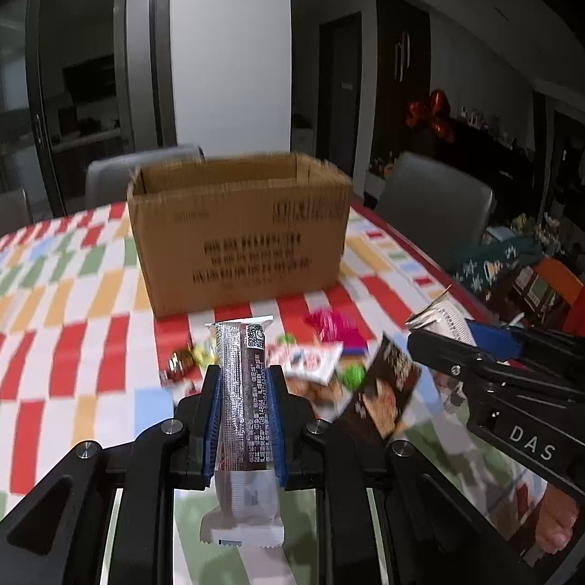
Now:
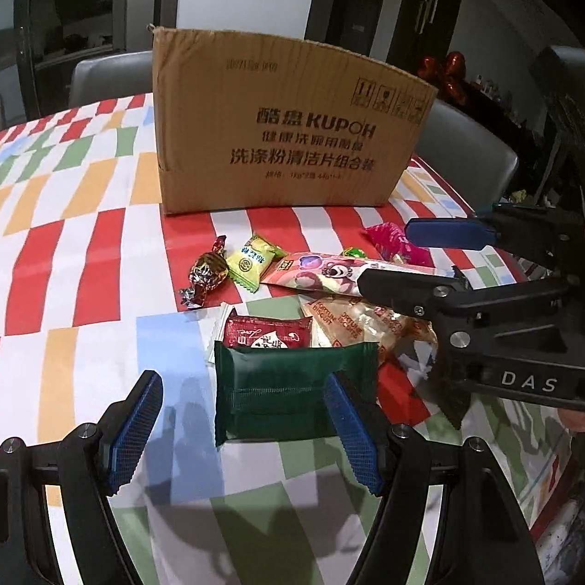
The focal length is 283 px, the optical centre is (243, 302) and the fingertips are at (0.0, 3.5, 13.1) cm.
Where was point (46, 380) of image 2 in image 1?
[77, 430]
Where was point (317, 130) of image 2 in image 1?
[251, 248]
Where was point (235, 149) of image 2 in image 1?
[194, 273]
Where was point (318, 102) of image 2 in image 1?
[246, 228]
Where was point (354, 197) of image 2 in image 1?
[302, 286]
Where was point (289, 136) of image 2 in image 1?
[231, 257]
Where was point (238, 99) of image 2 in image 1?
[187, 239]
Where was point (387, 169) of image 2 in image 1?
[322, 261]
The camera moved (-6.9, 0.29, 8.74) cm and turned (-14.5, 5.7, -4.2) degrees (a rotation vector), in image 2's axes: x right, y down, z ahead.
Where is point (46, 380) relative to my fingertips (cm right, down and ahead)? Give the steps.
In image 1: (77, 430)
Lens distortion: too large to triangulate
Depth ≈ 13.7 cm
Right of the camera ≈ -12.0 cm
Down from the camera ≈ 4.8 cm
From the fingertips = (right, down, depth) − fingertips = (-12.0, 4.8, 13.7) − (0.0, 3.5, 13.1) = (-12.0, 1.3, 0.6) cm
Between the fingers? no
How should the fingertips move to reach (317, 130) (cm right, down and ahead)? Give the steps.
In image 1: (251, 248)
Lens distortion: too large to triangulate
Depth ≈ 18.1 cm
Right of the camera ≈ 5.6 cm
Down from the camera ≈ -13.0 cm
From the fingertips = (right, down, depth) − fingertips = (5.6, -13.0, 18.1) − (0.0, 3.5, 13.1) = (5.6, -16.5, 5.0) cm
Between the fingers? no
